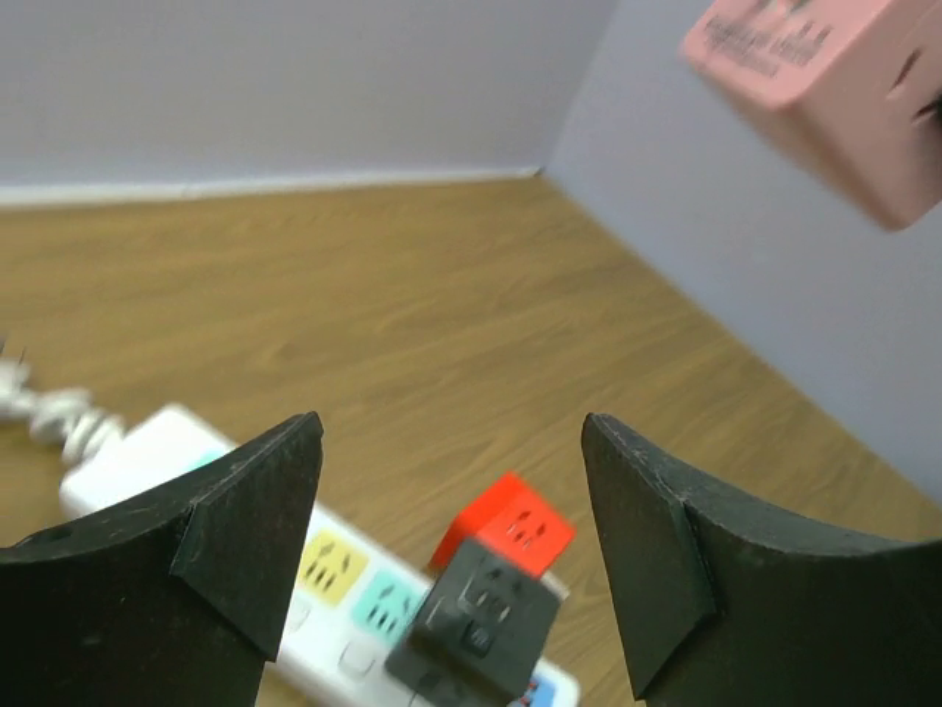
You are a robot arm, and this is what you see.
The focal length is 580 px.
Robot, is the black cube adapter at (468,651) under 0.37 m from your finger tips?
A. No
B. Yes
B
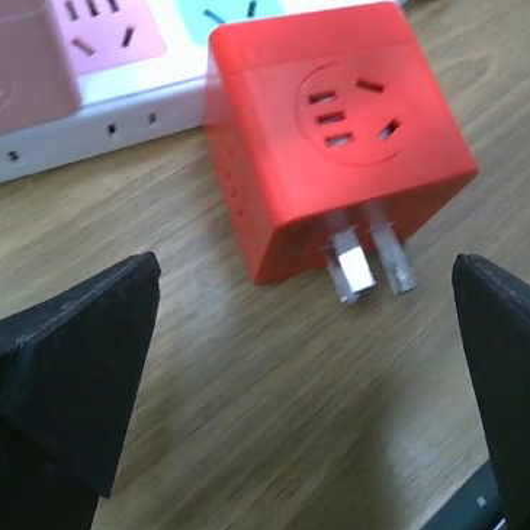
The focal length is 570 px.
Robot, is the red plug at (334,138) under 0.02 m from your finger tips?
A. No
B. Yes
A
